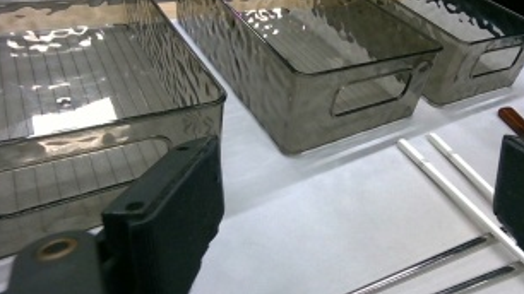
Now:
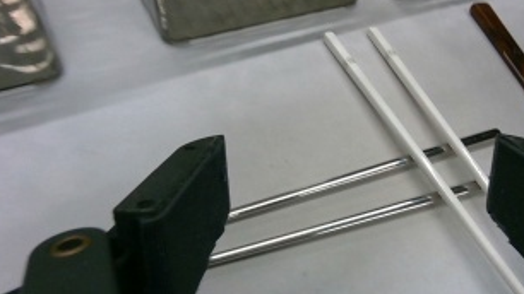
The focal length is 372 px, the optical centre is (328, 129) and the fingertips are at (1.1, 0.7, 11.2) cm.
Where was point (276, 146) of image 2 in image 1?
[388, 231]
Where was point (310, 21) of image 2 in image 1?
[384, 131]
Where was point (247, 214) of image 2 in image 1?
[381, 286]
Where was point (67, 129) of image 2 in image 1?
[234, 226]
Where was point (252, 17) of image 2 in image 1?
[345, 132]
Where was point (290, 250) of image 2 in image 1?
out of view
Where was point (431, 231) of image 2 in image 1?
out of view
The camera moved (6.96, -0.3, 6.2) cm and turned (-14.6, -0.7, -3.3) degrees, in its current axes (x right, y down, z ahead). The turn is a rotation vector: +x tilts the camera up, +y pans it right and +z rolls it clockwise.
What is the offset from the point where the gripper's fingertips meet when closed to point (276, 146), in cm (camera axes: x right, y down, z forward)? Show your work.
In image 1: (388, 231)
Lens distortion: small
Without the rotation = (388, 231) rotated by (14.6, 0.7, 3.3) degrees = (387, 137)
Parallax in x = 387 - 276 = 111 px
Pixels from centre = 387 - 328 = 59 px
Depth = (focal length * move right - pixels from centre * move ahead) / parallax = (372 * 6.96 - 59 * 6.2) / 111 = (2589.12 - 365.8) / 111 = 2223.32 / 111 = 20.0 cm
Right of the camera = (x - centre x) * depth / focal length = (276 - 328) * 20.0 / 372 = -2.8 cm
Down from the camera = (y - centre y) * depth / focal length = (146 - 129) * 20.0 / 372 = 0.9 cm
From the fingertips = (right, down, depth) - fingertips = (-2.8, 0.9, 20.0) - (1.1, 0.7, 11.2) = (-3.9, 0.2, 8.8) cm
Between the fingers? no
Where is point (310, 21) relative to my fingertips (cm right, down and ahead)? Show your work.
In image 1: (384, 131)
Lens distortion: small
Without the rotation = (384, 131) rotated by (14.6, 0.7, 3.3) degrees = (393, 38)
Parallax in x = 393 - 310 = 83 px
Pixels from centre = 393 - 328 = 65 px
Depth = (focal length * move right - pixels from centre * move ahead) / parallax = (372 * 6.96 - 65 * 6.2) / 83 = (2589.12 - 403) / 83 = 2186.12 / 83 = 26.3 cm
Right of the camera = (x - centre x) * depth / focal length = (310 - 328) * 26.3 / 372 = -1.3 cm
Down from the camera = (y - centre y) * depth / focal length = (21 - 129) * 26.3 / 372 = -7.6 cm
From the fingertips = (right, down, depth) - fingertips = (-1.3, -7.6, 26.3) - (1.1, 0.7, 11.2) = (-2.4, -8.3, 15.1) cm
Between the fingers? no
